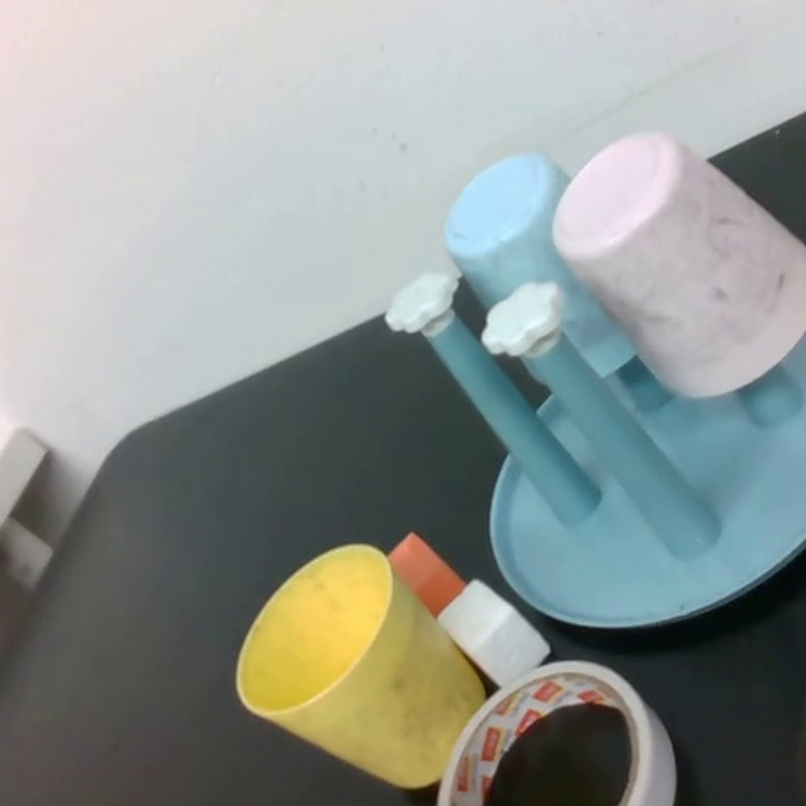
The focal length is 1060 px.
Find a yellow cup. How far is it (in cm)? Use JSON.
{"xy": [351, 669], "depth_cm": 36.4}
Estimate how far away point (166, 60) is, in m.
0.618
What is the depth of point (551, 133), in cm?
60.9
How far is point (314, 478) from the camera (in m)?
0.619
